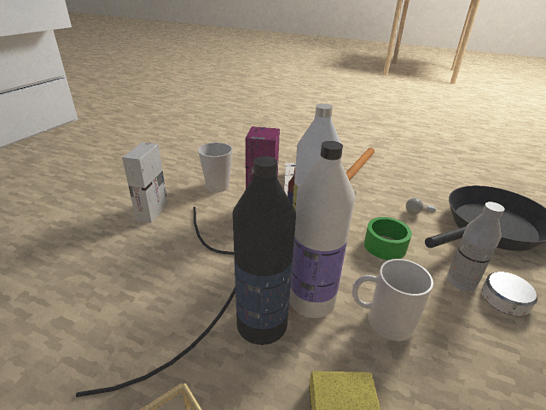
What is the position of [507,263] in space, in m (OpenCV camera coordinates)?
(0.505, 0.126, 0.768)

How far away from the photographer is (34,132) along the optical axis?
1.239 metres

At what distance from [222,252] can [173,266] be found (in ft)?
0.340

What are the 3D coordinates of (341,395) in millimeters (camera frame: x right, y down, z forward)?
(92, 256, 479)

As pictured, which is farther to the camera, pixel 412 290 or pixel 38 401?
pixel 412 290

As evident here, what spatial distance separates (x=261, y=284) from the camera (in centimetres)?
50.7

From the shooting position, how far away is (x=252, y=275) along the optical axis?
50.0 cm

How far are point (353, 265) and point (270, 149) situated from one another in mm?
301

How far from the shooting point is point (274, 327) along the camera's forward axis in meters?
0.566

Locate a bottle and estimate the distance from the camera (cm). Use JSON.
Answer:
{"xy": [476, 248], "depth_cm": 64.5}

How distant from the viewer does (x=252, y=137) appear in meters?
0.762

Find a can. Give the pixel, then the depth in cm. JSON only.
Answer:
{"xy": [509, 294], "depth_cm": 64.6}

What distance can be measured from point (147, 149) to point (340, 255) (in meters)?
0.497

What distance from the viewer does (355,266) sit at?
0.747m

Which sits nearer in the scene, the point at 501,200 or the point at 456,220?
the point at 456,220

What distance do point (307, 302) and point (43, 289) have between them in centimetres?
49.2

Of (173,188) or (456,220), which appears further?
(173,188)

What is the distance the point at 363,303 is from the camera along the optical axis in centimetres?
62.2

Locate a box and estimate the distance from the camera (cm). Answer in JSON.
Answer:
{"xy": [146, 181], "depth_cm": 79.8}

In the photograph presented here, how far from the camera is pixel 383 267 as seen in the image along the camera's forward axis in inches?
23.32
